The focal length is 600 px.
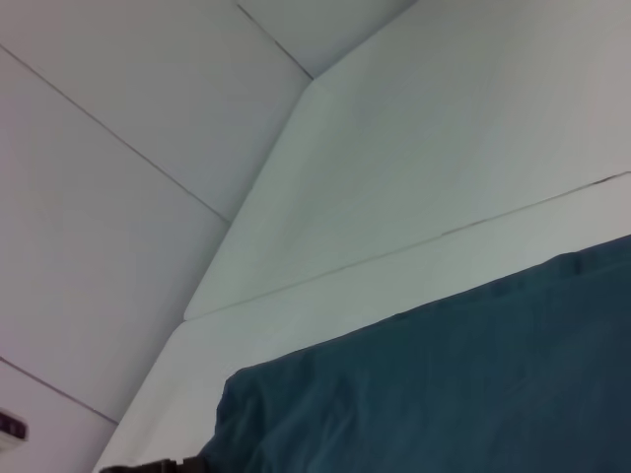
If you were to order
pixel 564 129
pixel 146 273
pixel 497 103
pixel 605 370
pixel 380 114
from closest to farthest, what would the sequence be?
pixel 605 370
pixel 564 129
pixel 497 103
pixel 380 114
pixel 146 273

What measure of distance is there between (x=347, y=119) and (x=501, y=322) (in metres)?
0.58

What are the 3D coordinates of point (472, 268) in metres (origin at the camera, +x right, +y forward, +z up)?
(0.117, 0.465, -0.023)

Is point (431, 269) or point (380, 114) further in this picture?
point (380, 114)

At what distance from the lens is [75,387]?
865 mm

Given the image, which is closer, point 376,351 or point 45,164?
point 376,351

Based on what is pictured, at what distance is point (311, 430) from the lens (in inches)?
19.52

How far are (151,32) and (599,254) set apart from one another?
2.869ft

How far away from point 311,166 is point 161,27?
38.1 cm

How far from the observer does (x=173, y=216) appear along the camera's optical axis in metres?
1.00

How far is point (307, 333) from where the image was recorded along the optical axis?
602 mm

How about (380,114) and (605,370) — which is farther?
(380,114)

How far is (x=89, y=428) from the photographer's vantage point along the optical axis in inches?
34.14

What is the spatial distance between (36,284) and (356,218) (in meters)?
0.48

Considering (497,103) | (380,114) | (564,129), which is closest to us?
(564,129)

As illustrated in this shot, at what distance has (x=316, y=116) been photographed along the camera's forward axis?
1057 mm

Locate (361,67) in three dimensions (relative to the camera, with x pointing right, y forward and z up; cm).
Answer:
(6.9, 103.9, 29.8)

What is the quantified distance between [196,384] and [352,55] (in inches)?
26.92

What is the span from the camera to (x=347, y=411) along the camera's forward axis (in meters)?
0.47

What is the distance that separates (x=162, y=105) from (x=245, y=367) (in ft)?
1.78

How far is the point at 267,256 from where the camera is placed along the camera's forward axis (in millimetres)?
824

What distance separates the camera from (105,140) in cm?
94.9

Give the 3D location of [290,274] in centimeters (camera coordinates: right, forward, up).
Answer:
(-3.8, 72.7, -4.3)
